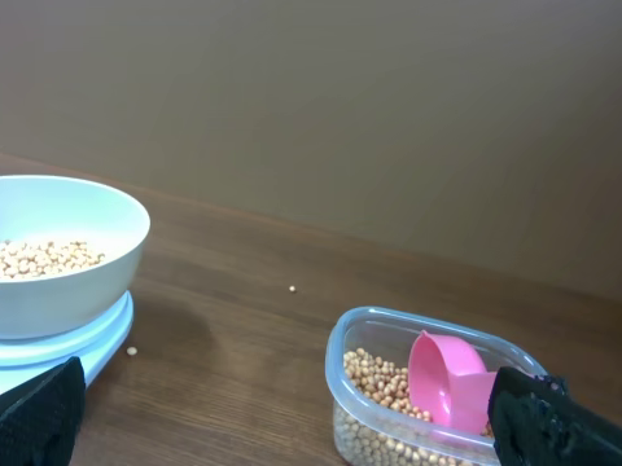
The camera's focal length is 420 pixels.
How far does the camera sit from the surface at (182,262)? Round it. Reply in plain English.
It's roughly 48 cm from the lens.

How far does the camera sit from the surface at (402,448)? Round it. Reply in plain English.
It's roughly 26 cm from the lens.

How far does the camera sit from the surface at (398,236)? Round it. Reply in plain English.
It's roughly 63 cm from the lens.

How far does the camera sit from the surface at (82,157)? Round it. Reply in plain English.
It's roughly 63 cm from the lens.

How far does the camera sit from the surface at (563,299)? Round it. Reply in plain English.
It's roughly 60 cm from the lens.

